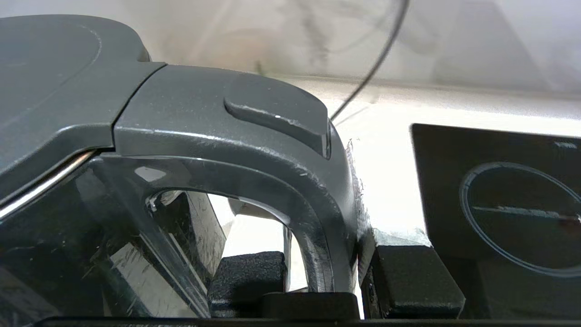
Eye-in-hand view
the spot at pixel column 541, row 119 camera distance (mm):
567
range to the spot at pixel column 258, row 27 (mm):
511
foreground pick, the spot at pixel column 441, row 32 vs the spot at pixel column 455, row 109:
spot at pixel column 441, row 32
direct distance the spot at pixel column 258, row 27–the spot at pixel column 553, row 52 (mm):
498
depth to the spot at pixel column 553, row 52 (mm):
487
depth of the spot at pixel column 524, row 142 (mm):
529
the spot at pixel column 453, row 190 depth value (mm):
464
